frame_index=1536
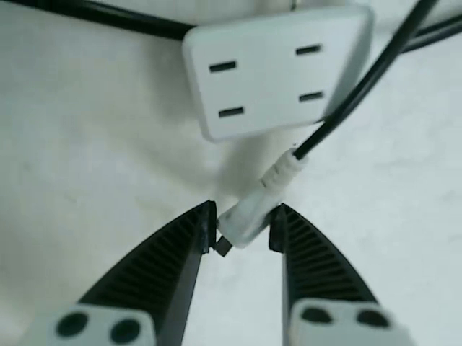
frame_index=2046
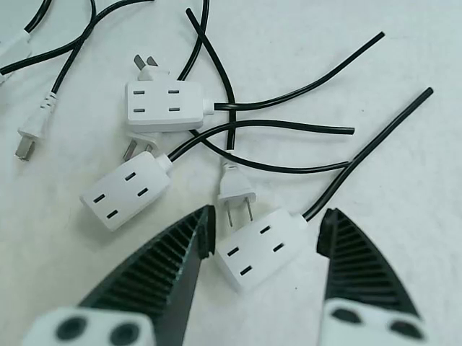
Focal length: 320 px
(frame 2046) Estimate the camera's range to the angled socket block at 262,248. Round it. About 18 centimeters from the camera.
